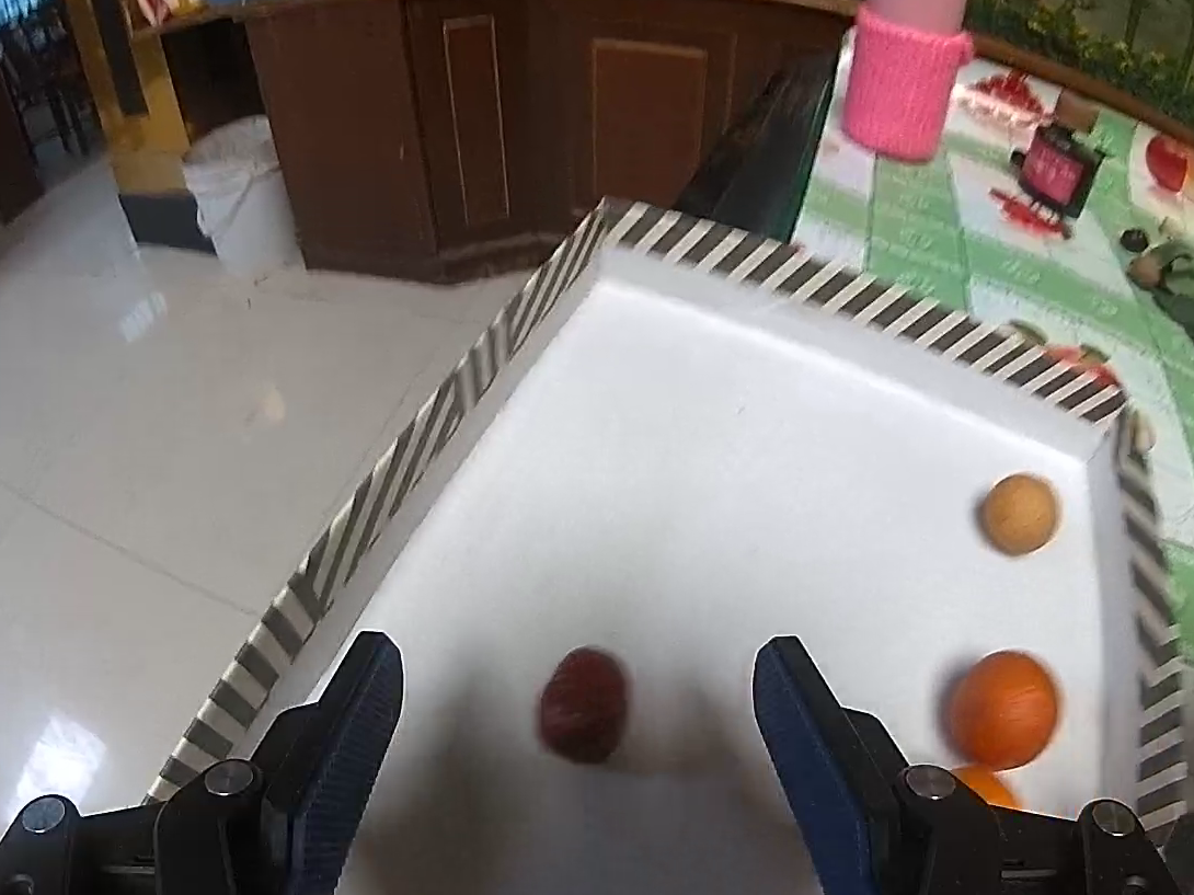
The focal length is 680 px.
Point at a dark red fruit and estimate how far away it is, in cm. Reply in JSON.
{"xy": [582, 720], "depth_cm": 14.2}
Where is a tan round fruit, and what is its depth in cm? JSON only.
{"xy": [1018, 514], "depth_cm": 17.9}
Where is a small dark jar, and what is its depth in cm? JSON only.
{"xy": [1062, 167], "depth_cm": 35.0}
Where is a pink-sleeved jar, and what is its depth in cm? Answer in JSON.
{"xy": [908, 62], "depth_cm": 34.0}
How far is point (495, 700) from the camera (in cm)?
16.0
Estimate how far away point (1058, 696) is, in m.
0.134
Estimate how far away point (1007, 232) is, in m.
0.347
